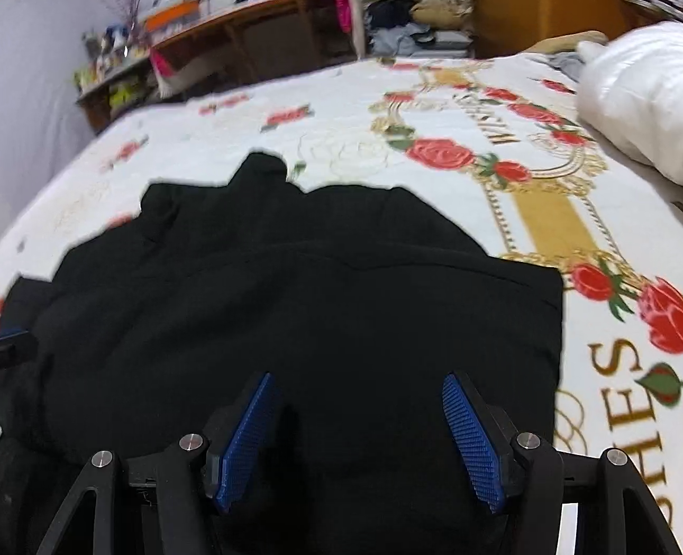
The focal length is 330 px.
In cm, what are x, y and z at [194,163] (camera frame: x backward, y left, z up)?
(-53.2, 27.3, 21.2)

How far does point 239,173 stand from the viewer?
1.024ft

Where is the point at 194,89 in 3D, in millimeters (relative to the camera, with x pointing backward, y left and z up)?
(-1266, 718, 916)

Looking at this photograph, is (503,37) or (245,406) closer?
(245,406)

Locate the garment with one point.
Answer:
(307, 320)

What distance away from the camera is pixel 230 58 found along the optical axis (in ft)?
4.53

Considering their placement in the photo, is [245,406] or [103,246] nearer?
[245,406]

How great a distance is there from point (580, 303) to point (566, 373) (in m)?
0.07

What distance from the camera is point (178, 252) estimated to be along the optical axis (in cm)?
28.5

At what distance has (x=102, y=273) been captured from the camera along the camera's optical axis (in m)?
0.29

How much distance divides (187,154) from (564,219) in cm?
65.5

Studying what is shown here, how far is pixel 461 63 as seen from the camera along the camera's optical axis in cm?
78.2

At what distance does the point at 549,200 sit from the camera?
0.32 m

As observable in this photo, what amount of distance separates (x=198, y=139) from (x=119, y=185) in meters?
0.20

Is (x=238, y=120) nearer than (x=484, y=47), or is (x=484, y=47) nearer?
(x=238, y=120)

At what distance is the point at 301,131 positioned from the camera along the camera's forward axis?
1.748ft

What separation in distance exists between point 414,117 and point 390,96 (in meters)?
0.15

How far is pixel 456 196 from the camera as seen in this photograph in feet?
1.12
